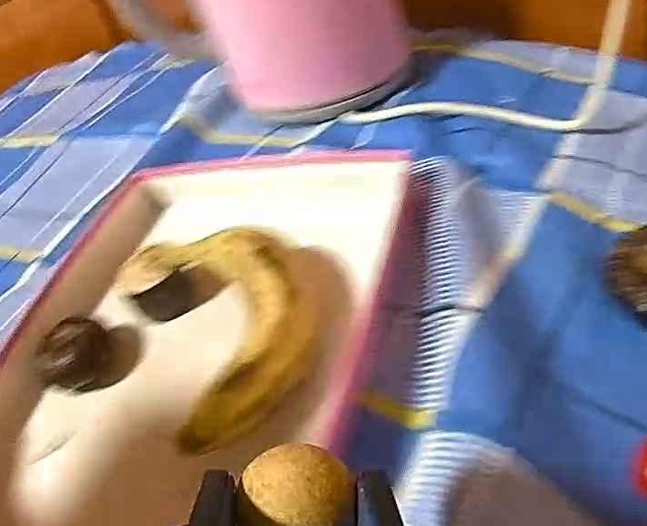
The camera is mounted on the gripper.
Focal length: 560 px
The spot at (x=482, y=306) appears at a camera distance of twenty-one centimetres.
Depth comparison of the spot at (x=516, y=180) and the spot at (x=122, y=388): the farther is the spot at (x=516, y=180).
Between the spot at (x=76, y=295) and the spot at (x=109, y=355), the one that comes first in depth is the spot at (x=109, y=355).
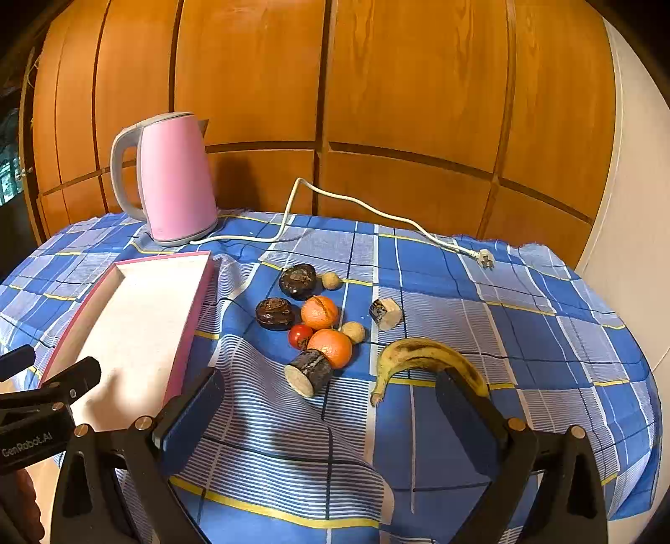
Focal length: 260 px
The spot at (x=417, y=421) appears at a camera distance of nineteen centimetres.
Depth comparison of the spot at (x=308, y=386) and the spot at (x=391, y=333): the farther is the spot at (x=391, y=333).
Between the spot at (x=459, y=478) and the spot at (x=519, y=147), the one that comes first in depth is the spot at (x=459, y=478).
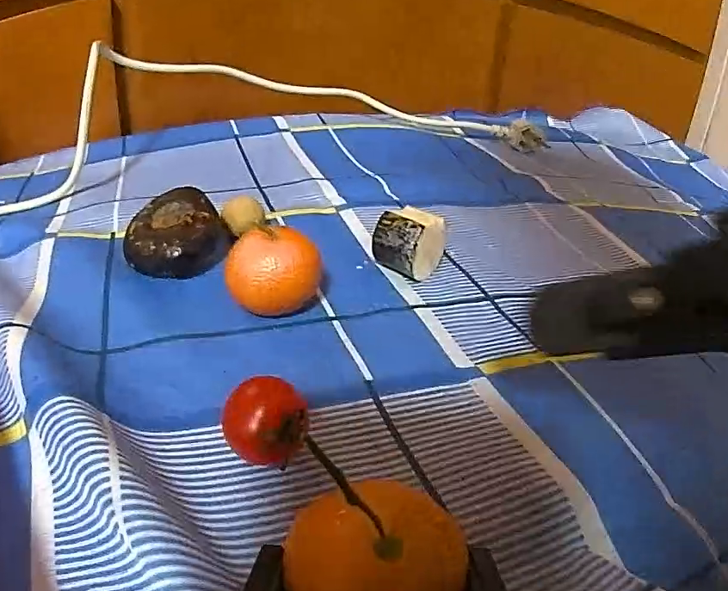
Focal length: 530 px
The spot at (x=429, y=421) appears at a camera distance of seventeen centimetres.
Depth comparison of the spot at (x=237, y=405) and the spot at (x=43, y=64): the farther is the spot at (x=43, y=64).
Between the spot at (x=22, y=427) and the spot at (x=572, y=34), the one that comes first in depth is the spot at (x=22, y=427).
